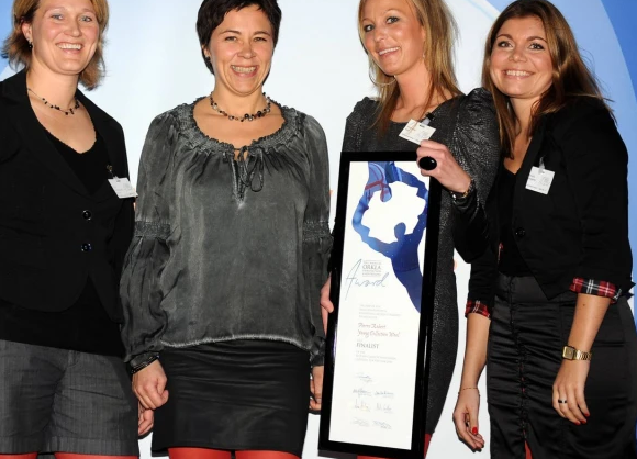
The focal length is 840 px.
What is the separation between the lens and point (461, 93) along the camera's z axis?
3026mm

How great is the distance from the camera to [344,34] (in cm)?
364

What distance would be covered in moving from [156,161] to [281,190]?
1.50 feet

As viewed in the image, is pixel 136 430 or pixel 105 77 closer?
pixel 136 430

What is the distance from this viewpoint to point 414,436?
270 cm

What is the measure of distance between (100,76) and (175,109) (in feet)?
1.76

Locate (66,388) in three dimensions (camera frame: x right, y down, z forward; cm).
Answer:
(-81, 51, 270)

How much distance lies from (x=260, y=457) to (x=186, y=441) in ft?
0.83

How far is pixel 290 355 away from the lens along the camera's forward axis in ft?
9.38

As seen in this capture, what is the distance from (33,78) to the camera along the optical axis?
9.49ft

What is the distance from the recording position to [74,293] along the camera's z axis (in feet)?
8.77

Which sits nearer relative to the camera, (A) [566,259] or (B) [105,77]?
(A) [566,259]

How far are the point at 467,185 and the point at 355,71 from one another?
1100mm

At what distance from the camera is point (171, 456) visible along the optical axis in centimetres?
283

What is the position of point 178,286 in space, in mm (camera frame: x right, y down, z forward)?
(-480, 194, 2859)

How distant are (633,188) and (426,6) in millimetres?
1384

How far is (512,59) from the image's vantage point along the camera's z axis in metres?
2.87

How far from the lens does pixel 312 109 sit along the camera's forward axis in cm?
364

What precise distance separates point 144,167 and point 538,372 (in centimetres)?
150

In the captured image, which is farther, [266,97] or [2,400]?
[266,97]

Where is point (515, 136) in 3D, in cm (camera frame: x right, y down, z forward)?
(69, -33, 295)
